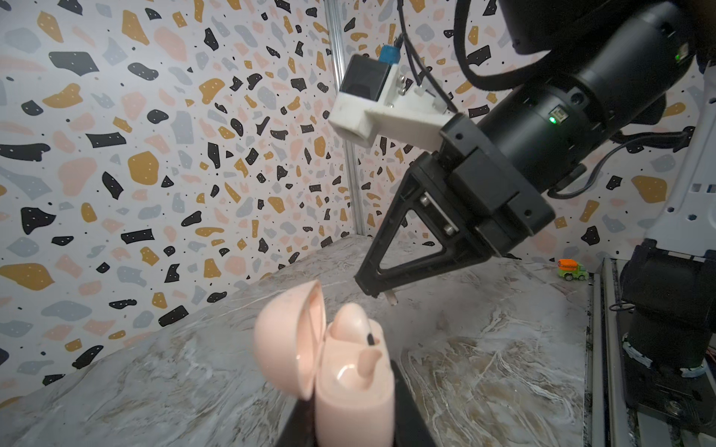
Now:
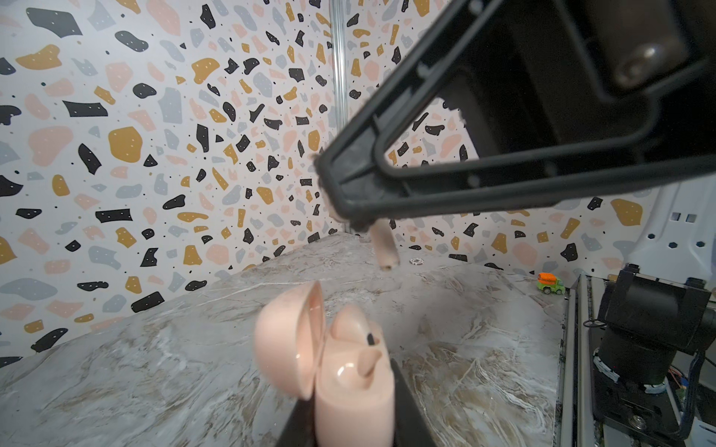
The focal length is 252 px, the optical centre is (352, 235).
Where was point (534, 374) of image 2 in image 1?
[559, 364]
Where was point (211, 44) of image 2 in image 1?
[216, 65]
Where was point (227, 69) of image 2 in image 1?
[232, 87]
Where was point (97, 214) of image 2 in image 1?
[123, 236]
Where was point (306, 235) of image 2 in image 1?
[319, 240]
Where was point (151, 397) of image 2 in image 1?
[182, 406]
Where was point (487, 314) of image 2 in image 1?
[507, 305]
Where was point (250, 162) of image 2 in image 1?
[259, 174]
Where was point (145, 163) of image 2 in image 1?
[163, 184]
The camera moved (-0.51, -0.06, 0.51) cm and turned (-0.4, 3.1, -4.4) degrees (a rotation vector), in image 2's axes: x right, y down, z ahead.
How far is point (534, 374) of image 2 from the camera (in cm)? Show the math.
In image 1: (559, 364)
Lens distortion: small, but non-square pixels can throw off triangulation
Estimated depth ≈ 36.3 cm
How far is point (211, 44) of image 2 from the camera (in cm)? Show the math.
In image 1: (216, 65)
Lens distortion: small, but non-square pixels can throw off triangulation
Estimated depth ≈ 58.9 cm
